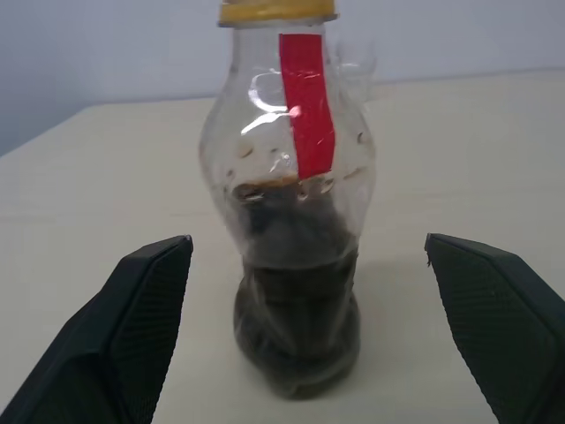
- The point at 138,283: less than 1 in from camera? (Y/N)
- N
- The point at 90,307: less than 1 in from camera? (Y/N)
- N
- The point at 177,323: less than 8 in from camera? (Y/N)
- Y
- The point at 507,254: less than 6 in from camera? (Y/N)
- Y
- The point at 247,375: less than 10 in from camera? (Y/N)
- Y
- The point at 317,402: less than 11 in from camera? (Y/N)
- Y
